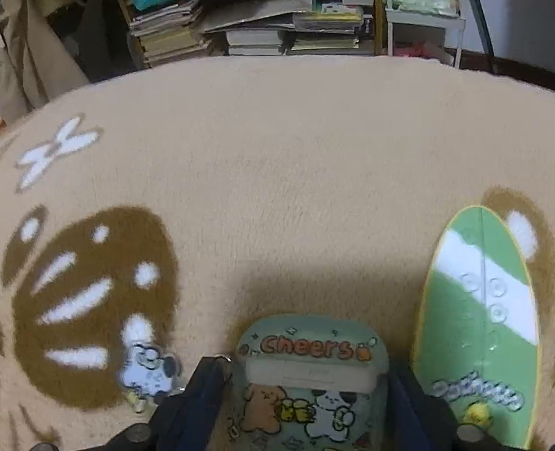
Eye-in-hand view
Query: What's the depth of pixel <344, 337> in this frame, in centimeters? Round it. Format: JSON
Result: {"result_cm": 11}
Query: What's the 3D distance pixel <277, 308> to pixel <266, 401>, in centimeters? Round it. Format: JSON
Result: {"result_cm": 5}
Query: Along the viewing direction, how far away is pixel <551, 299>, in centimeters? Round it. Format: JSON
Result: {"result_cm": 12}
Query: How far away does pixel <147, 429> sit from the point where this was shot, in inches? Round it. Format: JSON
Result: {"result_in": 3}
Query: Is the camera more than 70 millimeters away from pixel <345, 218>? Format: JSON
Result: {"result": true}
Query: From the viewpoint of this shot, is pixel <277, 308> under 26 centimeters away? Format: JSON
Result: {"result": true}
